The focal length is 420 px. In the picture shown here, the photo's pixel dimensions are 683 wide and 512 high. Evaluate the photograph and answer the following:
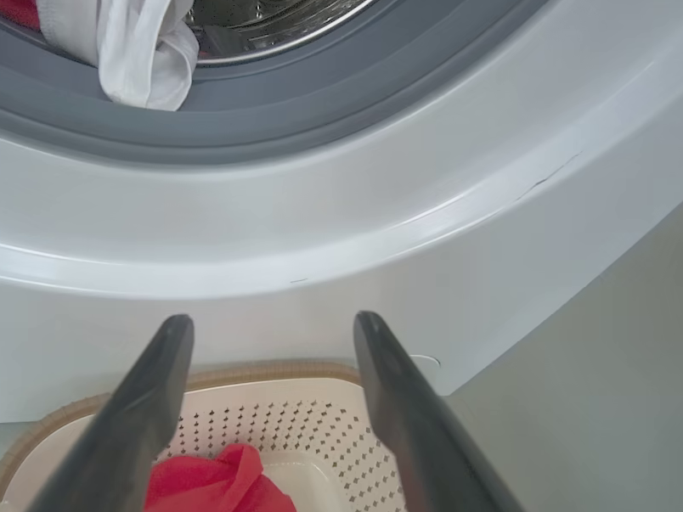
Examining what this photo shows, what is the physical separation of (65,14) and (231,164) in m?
0.09

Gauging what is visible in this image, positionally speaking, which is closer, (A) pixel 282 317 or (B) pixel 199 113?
(B) pixel 199 113

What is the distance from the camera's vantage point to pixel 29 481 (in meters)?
0.24

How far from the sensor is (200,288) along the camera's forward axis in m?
0.24

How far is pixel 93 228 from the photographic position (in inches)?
7.72

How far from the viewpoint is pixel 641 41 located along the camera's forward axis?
0.594 feet

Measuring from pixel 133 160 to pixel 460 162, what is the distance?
0.505 ft

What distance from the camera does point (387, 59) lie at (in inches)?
7.45

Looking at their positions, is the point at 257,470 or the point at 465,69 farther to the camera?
the point at 257,470

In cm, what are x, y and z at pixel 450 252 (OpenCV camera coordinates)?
(5.9, -0.2, 24.6)

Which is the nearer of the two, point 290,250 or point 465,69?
point 465,69

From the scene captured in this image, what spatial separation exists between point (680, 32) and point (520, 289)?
0.16m

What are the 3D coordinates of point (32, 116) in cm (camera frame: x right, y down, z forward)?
(-12.7, -5.8, 15.4)

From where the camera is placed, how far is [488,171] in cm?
22.1

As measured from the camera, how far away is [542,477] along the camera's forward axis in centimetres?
46.8

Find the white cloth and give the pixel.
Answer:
[127,36]

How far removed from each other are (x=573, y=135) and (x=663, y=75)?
0.126 ft

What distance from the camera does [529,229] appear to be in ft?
0.80
